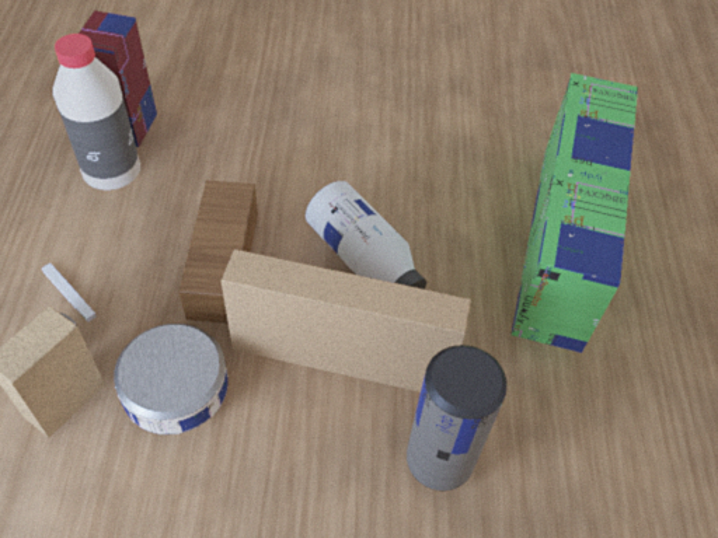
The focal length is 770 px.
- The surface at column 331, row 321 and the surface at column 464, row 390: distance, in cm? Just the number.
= 13.1
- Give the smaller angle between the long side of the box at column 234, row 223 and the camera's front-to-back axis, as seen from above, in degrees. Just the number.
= 0
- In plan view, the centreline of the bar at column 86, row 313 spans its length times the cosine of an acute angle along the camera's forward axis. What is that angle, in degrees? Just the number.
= 47
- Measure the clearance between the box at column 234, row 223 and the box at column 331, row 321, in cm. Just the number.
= 0.4
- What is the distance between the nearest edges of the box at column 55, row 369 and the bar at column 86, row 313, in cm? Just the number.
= 4.2
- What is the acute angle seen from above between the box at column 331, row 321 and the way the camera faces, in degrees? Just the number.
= 80
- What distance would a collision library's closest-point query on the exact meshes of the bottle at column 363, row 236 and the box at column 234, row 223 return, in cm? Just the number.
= 4.8
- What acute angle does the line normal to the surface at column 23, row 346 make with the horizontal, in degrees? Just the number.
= 90
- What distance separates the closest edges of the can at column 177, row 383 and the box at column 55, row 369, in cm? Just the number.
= 1.4
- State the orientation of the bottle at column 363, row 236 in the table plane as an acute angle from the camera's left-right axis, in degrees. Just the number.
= 53
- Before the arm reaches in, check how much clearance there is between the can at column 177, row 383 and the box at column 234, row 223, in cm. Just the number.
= 2.2
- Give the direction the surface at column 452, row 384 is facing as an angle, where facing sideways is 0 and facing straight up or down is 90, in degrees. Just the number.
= 90
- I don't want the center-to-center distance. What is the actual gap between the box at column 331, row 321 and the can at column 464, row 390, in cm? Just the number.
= 2.7
